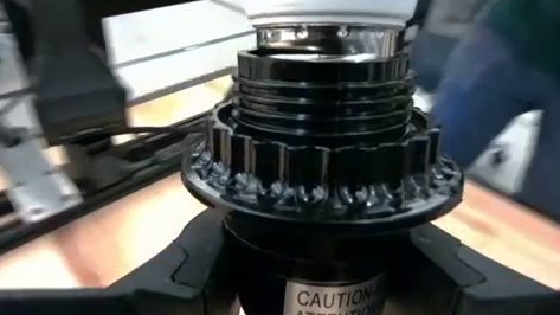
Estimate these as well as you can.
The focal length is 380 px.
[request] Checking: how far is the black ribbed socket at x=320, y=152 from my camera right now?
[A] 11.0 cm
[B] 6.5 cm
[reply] [B]
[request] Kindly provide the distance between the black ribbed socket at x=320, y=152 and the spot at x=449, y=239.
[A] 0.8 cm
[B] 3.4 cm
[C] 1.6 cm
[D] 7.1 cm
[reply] [B]
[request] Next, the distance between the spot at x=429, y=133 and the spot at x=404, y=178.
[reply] 1.2 cm
